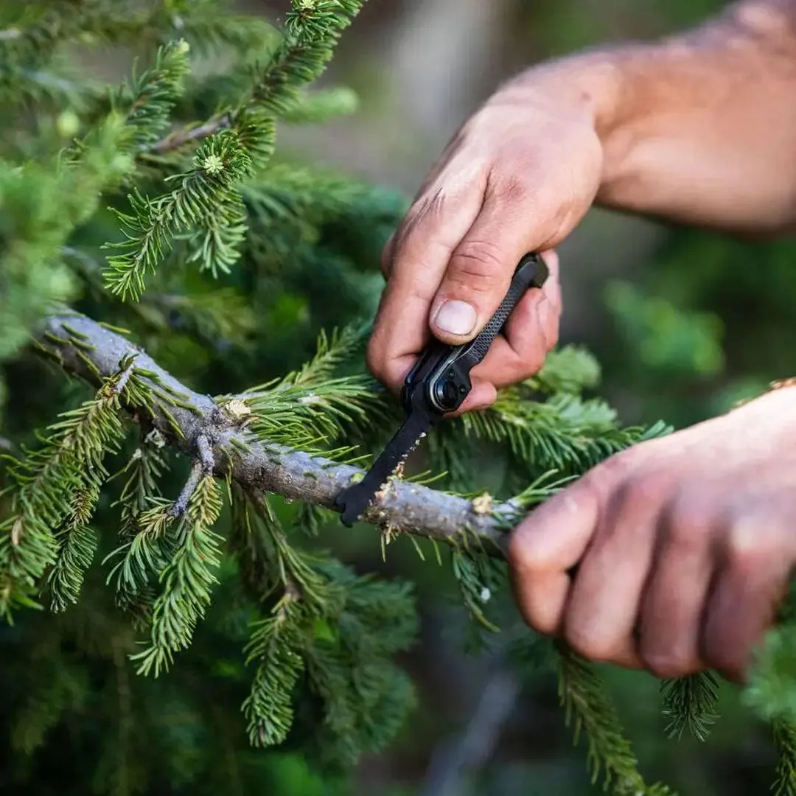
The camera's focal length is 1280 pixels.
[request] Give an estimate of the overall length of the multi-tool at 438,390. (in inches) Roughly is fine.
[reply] 4 inches
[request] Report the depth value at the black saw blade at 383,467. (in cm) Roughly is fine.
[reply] 41 centimetres
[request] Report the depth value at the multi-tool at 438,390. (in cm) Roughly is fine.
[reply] 43 centimetres
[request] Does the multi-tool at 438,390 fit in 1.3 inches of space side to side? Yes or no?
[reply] yes
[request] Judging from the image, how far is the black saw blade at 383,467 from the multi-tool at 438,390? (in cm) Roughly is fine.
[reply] 4 centimetres
